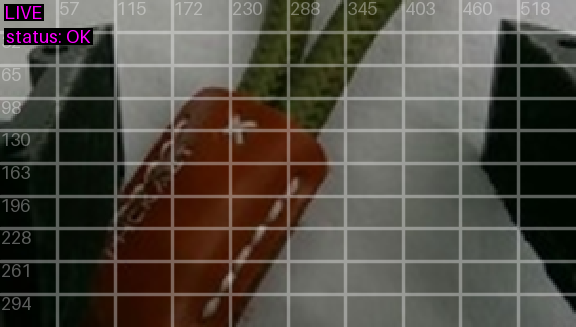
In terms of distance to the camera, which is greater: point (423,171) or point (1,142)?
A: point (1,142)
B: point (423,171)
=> B: point (423,171)
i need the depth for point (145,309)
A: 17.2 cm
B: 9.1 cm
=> B: 9.1 cm
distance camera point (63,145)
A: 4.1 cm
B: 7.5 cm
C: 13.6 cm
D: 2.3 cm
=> B: 7.5 cm
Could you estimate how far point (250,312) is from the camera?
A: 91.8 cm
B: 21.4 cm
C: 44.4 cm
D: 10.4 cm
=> D: 10.4 cm
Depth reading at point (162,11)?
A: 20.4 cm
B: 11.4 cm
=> B: 11.4 cm
